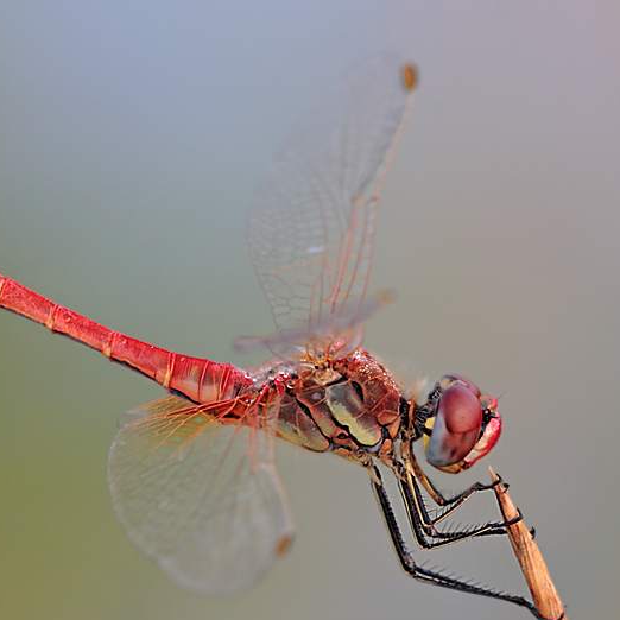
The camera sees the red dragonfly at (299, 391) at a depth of 44 millimeters.
